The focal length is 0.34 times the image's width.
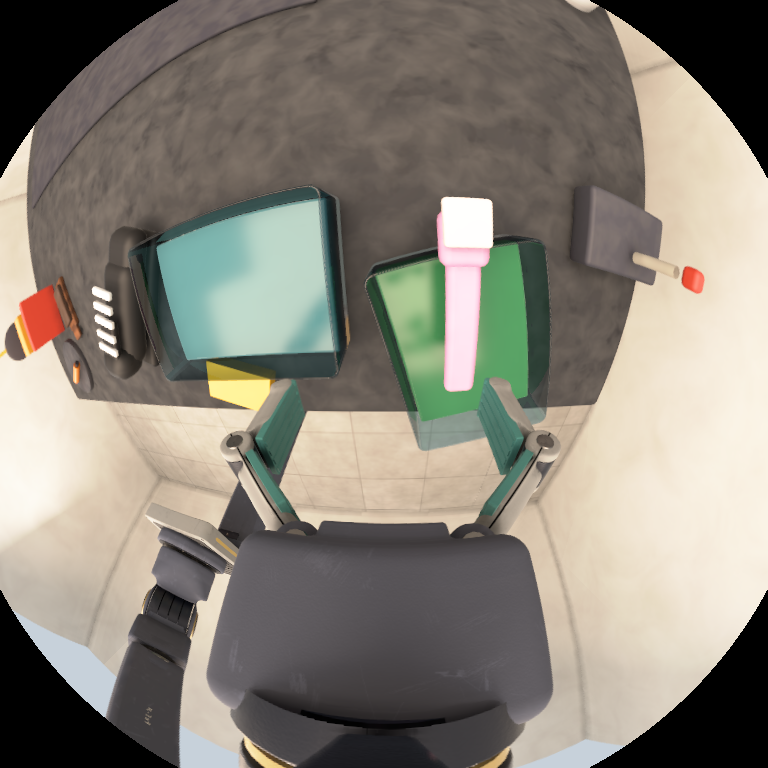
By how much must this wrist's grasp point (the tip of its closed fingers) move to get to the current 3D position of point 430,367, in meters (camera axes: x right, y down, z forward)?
(0.062, -0.030, 0.226)

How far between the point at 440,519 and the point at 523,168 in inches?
87.27

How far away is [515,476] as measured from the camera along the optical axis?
0.076 m

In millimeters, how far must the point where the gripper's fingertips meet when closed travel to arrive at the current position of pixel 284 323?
253

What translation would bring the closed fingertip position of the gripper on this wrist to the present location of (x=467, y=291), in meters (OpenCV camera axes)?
(0.076, -0.095, 0.094)

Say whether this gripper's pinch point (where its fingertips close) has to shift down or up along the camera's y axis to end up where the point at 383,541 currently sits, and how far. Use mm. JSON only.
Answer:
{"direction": "down", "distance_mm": 29}

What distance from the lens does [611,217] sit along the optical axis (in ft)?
0.685

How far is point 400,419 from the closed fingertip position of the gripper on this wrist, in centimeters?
130.4

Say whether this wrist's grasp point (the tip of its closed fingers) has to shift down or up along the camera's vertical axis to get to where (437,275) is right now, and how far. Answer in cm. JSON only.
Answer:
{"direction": "up", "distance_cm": 13.6}

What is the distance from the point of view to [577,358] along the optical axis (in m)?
0.388

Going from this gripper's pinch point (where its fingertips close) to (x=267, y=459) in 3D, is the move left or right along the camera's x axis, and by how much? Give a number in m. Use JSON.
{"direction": "left", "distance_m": 0.053}

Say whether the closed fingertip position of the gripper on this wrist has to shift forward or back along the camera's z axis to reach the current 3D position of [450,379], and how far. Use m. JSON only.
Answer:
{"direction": "forward", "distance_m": 0.150}

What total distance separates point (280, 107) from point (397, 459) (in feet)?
5.489

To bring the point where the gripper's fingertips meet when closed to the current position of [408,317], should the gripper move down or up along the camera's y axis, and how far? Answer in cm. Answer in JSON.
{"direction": "up", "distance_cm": 9.0}

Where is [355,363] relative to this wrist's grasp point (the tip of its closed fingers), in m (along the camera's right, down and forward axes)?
(-0.048, -0.039, 0.276)

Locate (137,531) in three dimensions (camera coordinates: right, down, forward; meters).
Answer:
(-2.508, 1.501, 1.507)

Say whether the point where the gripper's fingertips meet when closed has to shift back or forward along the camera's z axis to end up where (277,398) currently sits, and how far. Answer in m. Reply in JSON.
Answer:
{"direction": "back", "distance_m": 0.020}

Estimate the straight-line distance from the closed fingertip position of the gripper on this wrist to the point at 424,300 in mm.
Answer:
210

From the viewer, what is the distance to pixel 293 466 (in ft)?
5.606

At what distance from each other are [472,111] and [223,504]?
2.856 m
